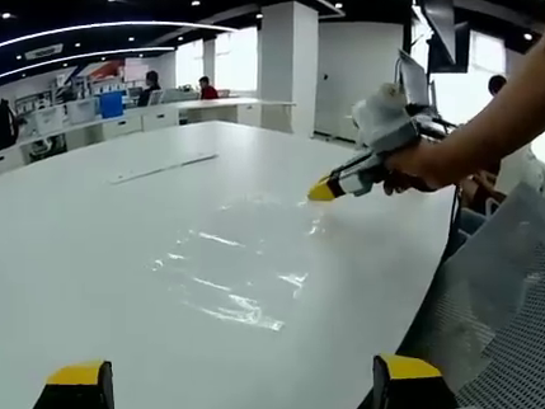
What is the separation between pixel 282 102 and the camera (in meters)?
4.037

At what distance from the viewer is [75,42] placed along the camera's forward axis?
4.172 meters

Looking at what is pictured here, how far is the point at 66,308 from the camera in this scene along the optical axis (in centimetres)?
20.2

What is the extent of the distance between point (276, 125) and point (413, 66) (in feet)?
11.602

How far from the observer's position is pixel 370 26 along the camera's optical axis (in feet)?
13.002

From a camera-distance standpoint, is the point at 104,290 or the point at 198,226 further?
the point at 198,226

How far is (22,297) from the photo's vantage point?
0.195 meters

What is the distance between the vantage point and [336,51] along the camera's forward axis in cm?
456.2

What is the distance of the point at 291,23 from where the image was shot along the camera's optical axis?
376.6 cm

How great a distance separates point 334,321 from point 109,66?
23.562 feet

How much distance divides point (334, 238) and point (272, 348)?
0.206 m

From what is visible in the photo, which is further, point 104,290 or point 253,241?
point 253,241

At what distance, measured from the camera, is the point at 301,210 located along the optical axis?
0.448 meters

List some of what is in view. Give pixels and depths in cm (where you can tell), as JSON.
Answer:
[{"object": "clear plastic zip bag", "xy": [236, 269]}, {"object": "big white tabletop", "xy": [18, 262], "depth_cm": 24.9}]

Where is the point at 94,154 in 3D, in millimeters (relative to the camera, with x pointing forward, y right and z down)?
(792, -618, -198)

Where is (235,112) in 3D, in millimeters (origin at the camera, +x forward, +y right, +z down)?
(3302, -446, -1192)

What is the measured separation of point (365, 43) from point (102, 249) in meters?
5.318

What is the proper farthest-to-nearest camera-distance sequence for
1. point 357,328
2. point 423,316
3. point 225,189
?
point 225,189, point 423,316, point 357,328
